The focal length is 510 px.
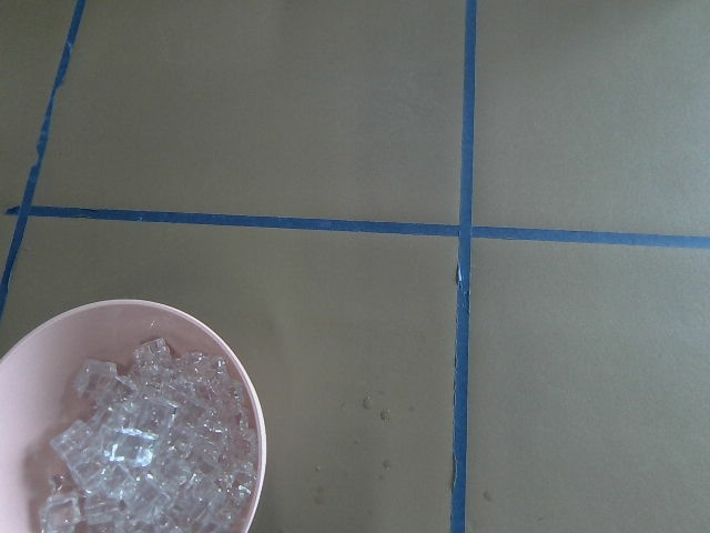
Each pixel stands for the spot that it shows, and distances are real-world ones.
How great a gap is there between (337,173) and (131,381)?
241 millimetres

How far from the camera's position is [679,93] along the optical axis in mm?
459

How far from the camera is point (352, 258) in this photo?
0.441m

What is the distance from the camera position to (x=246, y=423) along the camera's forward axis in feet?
1.245

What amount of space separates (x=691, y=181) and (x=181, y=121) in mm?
461

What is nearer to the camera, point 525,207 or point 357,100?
point 525,207

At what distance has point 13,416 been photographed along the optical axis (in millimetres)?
359

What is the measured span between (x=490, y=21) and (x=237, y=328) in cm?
37.2

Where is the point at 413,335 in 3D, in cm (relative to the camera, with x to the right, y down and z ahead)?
(4.7, 5.8, 42.0)

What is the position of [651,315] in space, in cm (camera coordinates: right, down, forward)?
(23.7, 4.1, 41.1)

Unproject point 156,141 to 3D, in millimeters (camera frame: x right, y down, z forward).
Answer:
(-188, -116, 484)

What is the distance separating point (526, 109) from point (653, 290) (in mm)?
190

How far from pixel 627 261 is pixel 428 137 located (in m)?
0.199

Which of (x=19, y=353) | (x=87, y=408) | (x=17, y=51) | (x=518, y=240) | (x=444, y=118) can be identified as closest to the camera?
(x=19, y=353)

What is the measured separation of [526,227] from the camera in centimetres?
43.7

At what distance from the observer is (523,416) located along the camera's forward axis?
0.398 m

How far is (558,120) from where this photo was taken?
46.1 cm

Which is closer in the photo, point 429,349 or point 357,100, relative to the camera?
point 429,349

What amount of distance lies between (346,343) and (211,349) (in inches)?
4.30

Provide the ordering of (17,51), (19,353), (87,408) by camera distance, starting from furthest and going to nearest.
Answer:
1. (17,51)
2. (87,408)
3. (19,353)

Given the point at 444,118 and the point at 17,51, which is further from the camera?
the point at 17,51

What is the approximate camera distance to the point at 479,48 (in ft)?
1.593

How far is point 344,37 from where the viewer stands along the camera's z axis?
500 millimetres
